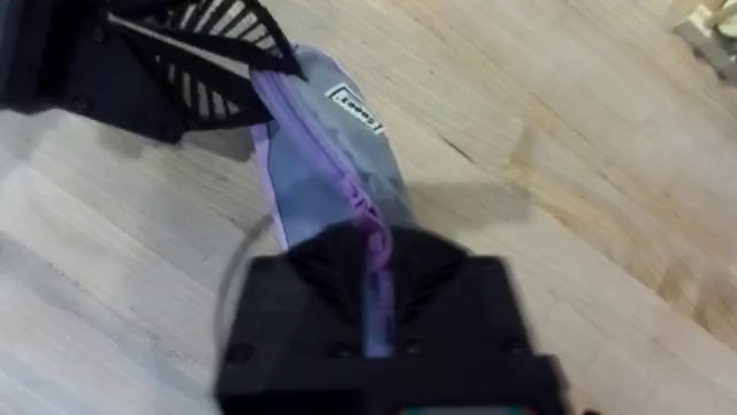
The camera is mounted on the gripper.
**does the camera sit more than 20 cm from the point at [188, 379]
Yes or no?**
Yes

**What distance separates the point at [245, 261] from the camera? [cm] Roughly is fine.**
29

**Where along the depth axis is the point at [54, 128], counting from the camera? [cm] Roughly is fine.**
29

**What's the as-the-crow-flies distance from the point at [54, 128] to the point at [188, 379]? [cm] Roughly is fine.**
19

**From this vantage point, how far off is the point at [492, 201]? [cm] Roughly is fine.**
31

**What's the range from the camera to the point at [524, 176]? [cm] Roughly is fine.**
31

